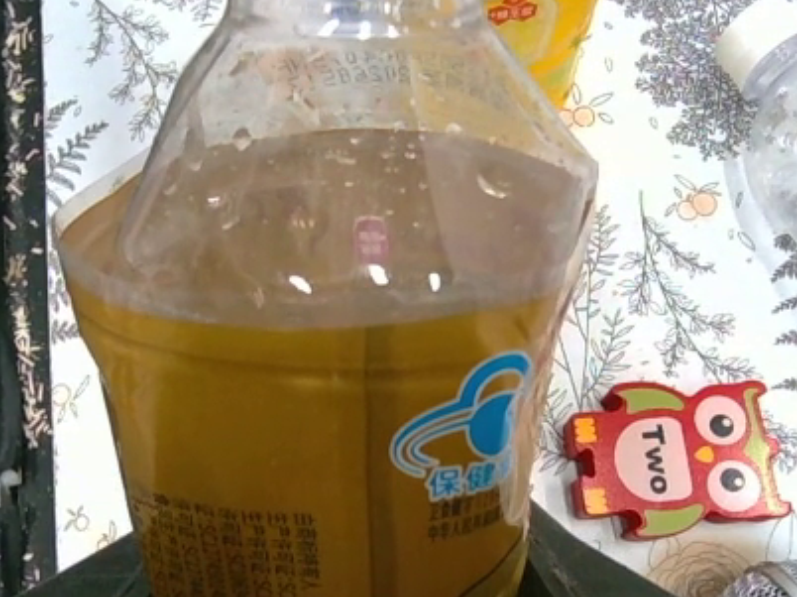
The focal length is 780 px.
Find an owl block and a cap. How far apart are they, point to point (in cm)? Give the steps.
Owl block: pixel (671, 461), depth ≈ 26.8 cm
Cap: pixel (772, 20), depth ≈ 28.4 cm
Gap across the image ≈ 16.7 cm
Depth gap = 28.4 − 26.8 = 1.6 cm
Distance = √(gap across the image² + depth gap²) = √(16.7² + 1.6²) = 16.8 cm
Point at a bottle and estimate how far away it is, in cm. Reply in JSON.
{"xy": [322, 292], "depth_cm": 6.7}
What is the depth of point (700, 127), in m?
0.319
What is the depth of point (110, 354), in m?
0.076
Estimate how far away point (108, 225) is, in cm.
7.9
